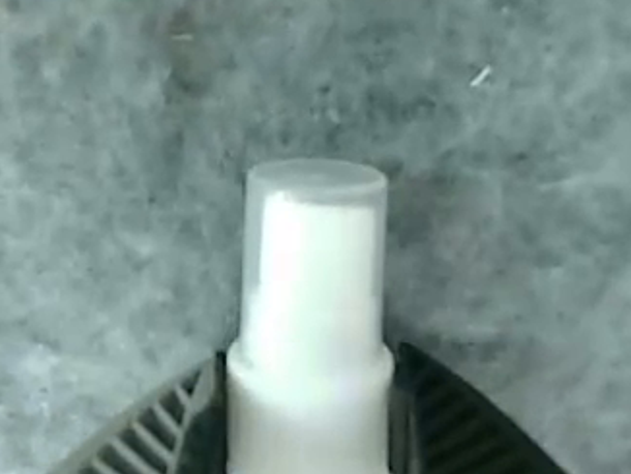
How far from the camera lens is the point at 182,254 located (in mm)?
133

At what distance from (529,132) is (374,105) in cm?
2.3

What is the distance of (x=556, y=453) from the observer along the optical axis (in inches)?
5.40

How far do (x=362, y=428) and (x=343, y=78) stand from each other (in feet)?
0.163

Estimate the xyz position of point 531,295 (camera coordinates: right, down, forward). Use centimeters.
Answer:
(3.3, 0.9, 13.1)

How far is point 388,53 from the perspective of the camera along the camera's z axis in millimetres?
125

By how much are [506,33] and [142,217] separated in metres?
0.059

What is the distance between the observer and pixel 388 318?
0.134 metres

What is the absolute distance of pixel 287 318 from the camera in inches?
4.44

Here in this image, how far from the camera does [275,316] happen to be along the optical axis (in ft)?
0.372

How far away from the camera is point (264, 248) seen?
11.3 centimetres

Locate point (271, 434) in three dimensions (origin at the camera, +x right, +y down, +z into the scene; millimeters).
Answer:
(-6, 27, 116)

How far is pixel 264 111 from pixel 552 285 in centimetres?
5.0

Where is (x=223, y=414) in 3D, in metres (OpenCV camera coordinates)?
(-0.013, 0.025, 0.120)

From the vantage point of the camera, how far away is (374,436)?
0.118 m

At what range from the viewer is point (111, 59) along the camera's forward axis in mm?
127

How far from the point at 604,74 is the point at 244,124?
5.1 cm
